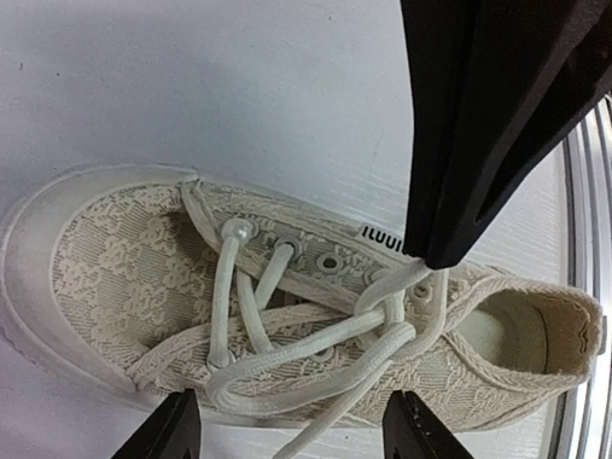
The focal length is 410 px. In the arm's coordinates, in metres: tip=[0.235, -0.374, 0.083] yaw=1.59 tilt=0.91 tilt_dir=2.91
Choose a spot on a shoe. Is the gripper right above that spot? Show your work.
Shoe: pixel (121, 261)
Where the gripper would land: (272, 401)
Gap right in the image: about -0.051 m
Gap up in the image: about 0.043 m
Image right, in the arm's axes = (cos(yaw), sin(yaw)) = (cos(1.59), sin(1.59)) = (-0.019, 1.000)
Image up, in the arm's axes = (-sin(yaw), cos(yaw)) = (-1.000, -0.019)
Move = gap right * image right + gap up * image up = -0.051 * (-0.019, 1.000) + 0.043 * (-1.000, -0.019) = (-0.042, -0.052) m
Target = tip + move = (0.235, -0.374) + (-0.042, -0.052) = (0.193, -0.426) m
Length of the move = sqrt((-0.042)^2 + (-0.052)^2) = 0.067 m
Lined up (within 0.02 m)? 0.067 >= 0.02, so no
